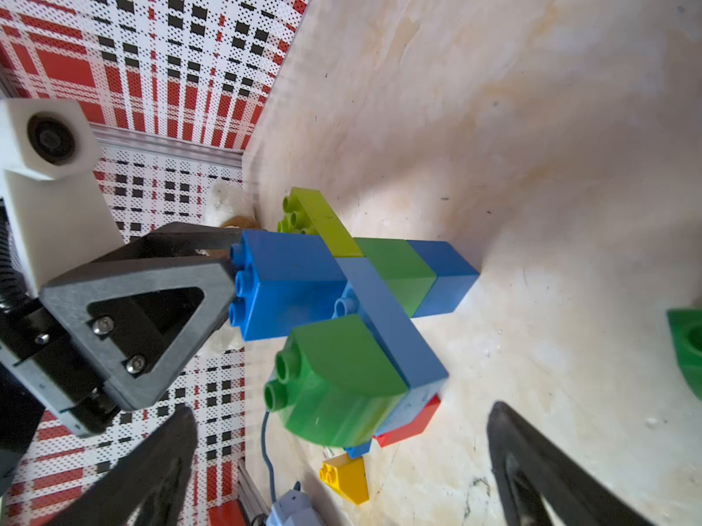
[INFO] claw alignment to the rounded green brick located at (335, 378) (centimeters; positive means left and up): +0, +2
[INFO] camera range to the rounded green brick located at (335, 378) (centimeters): 9
